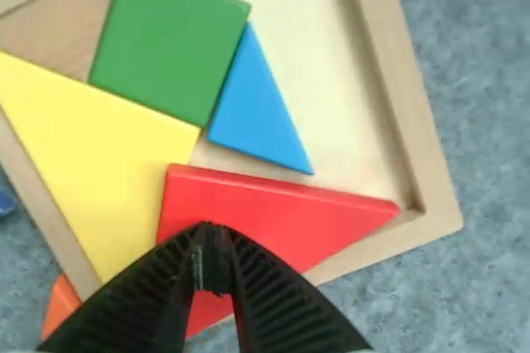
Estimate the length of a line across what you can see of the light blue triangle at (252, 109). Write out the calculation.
Actual span: about 2.2 cm
Endpoints: (208, 129), (282, 97)
Span in the image = sqrt((282 - 208)^2 + (129 - 97)^2) = 81 px
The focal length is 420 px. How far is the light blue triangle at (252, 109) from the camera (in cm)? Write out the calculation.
Depth = focal length * actual span / span in the image = 420 * 2.2 / 81 = 11.4 cm
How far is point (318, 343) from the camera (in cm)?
8.1
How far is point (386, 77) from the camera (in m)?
0.112
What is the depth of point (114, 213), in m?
0.122
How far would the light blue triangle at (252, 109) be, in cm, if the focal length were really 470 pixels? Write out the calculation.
Depth = focal length * actual span / span in the image = 470 * 2.2 / 81 = 12.8 cm
